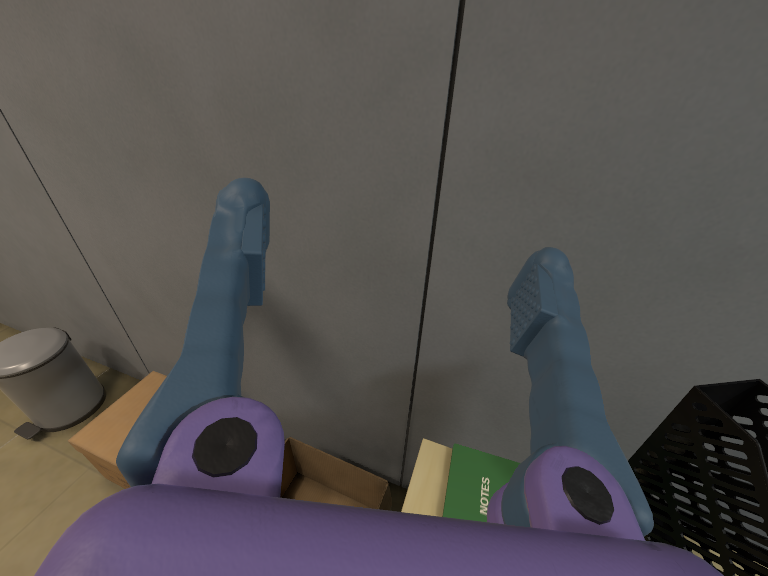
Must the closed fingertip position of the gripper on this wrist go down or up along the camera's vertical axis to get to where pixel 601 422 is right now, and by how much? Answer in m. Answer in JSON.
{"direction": "down", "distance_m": 0.049}

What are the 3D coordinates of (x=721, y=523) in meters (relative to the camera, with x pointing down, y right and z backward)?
(0.253, 0.362, -0.357)

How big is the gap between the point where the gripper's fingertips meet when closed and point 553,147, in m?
0.483

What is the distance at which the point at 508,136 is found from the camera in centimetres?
51.3

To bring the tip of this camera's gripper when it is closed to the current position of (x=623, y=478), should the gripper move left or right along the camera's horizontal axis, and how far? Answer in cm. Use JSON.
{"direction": "right", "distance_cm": 4.2}

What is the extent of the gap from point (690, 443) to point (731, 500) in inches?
5.14

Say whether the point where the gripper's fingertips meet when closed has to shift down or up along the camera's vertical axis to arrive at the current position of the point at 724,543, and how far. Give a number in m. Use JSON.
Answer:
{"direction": "down", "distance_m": 0.291}

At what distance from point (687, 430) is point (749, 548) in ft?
0.428

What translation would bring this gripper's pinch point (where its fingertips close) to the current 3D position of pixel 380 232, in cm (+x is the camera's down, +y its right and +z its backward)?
(-9.7, -1.4, -55.2)

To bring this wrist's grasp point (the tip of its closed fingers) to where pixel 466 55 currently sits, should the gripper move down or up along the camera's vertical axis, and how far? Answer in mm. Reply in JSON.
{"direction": "up", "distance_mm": 316}

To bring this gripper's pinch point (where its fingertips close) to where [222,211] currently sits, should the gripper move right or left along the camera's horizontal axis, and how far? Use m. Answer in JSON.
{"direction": "left", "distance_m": 0.058}

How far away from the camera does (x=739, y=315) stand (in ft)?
1.750

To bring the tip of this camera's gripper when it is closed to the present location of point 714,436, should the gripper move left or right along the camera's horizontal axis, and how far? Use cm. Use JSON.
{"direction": "right", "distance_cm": 42.8}

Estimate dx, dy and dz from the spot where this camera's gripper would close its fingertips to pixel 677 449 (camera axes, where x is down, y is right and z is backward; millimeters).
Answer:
(244, 406, -332)

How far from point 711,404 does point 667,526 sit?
291 mm

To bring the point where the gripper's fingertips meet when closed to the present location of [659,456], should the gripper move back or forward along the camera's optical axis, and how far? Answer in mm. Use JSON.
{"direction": "forward", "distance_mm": 290}

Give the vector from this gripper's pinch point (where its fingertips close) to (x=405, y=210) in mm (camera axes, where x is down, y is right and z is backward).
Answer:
(-132, 35, -506)

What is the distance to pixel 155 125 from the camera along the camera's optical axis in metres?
0.744

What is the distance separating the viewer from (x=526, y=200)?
0.554m

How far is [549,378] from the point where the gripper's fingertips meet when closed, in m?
0.072
